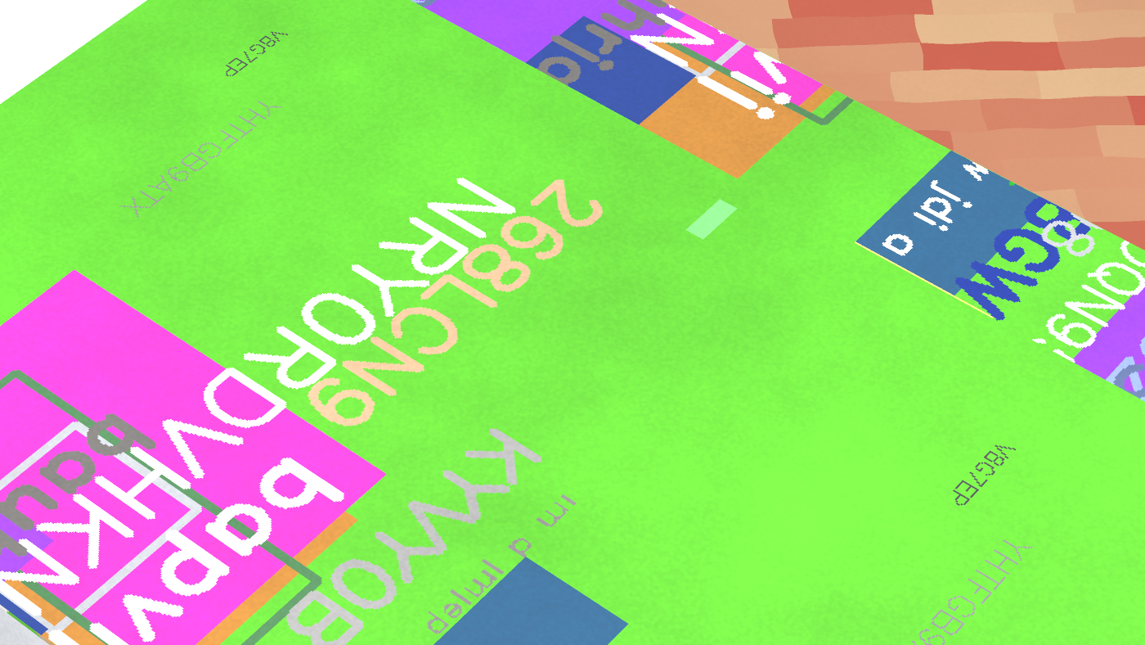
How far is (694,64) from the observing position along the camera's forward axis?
0.477m

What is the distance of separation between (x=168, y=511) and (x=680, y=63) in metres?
0.130

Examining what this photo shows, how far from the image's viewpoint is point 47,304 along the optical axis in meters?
0.438

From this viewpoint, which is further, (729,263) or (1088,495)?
(729,263)

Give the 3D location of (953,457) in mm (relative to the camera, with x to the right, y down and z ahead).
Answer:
(59, 21, 414)

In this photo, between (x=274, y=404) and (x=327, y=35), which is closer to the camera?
(x=274, y=404)

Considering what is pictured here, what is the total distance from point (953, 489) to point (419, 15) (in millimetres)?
141

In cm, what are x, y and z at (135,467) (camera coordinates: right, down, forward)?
(-6.8, 2.3, 41.4)

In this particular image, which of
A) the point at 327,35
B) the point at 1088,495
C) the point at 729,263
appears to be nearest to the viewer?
the point at 1088,495

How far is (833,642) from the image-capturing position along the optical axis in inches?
15.36

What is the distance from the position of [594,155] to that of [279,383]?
0.237 ft

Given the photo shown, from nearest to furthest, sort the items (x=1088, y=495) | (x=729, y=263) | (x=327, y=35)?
(x=1088, y=495), (x=729, y=263), (x=327, y=35)

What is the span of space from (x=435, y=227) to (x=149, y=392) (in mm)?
57

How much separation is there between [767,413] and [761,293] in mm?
26

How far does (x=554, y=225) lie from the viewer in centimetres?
44.9

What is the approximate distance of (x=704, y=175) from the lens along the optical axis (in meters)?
0.457

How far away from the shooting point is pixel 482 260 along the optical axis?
1.456 feet

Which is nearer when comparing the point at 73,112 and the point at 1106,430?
the point at 1106,430

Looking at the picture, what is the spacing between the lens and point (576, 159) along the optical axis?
460mm

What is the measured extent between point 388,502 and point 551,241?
61 mm

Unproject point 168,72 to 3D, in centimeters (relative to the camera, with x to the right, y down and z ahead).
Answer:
(-7.2, -4.5, 47.7)

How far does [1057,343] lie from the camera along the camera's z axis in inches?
16.92

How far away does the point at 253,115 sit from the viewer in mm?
469
